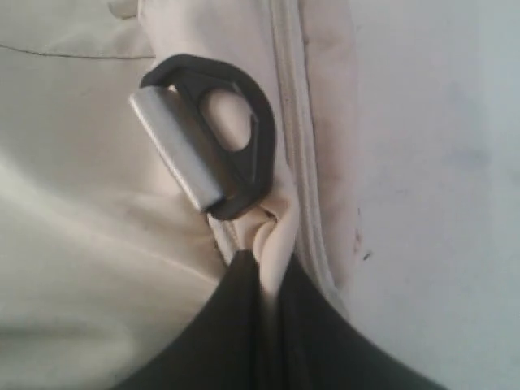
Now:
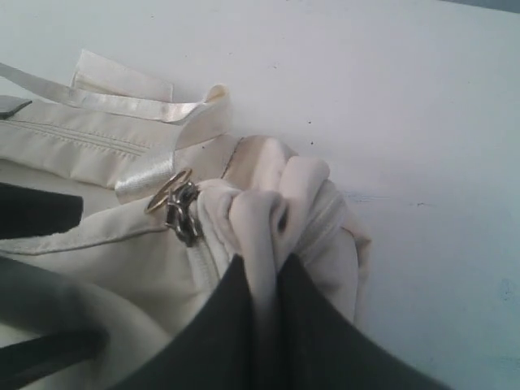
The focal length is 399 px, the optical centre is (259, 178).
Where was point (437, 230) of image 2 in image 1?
[367, 34]
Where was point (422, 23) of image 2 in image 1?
out of view
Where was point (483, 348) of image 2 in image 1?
[421, 136]
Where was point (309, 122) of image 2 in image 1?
out of view
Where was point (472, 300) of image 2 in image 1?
[406, 93]
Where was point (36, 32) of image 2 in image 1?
out of view
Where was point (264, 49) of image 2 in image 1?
out of view
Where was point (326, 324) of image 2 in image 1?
on the gripper
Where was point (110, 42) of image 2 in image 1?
out of view
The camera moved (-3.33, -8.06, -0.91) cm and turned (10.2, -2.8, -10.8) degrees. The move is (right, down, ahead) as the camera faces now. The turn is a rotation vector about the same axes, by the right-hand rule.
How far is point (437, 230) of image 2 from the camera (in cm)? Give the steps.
Match in image 1: (367, 34)
Lens distortion: small
Corrected for the turn = (367, 34) rotated by (-10.2, 2.8, 10.8) degrees = (401, 132)
Shift in y = 132 − 230 = -98 px
Pixels from centre = 132 − 178 = -46 px
Depth = (focal length × move down − pixels from centre × move ahead) / shift = (399 × (-8.06) − (-46) × (-0.91)) / (-98) = (-3215.94 − 41.86) / (-98) = -3257.8 / (-98) = 33.2 cm
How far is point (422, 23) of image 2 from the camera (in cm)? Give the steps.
Match in image 1: out of view, so can't triangulate
Depth ≈ 43.0 cm
